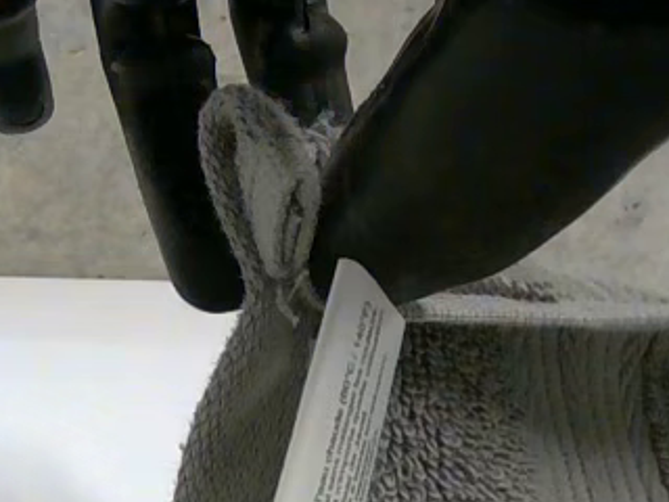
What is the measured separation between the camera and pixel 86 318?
1.462ft

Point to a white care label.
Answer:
(320, 480)

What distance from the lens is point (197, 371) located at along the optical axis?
1.214ft

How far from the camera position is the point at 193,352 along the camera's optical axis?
40.1cm

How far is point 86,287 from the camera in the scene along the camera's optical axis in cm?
53.4

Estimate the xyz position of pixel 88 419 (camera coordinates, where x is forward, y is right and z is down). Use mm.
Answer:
(295, -92, 63)

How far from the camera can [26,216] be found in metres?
0.546

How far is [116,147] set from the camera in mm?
559

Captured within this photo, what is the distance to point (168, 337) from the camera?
16.71 inches

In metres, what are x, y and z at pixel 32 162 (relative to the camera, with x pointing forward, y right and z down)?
(0.541, -0.201, -0.059)

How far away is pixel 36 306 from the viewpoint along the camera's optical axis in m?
0.462

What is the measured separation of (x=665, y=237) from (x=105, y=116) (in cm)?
48.7
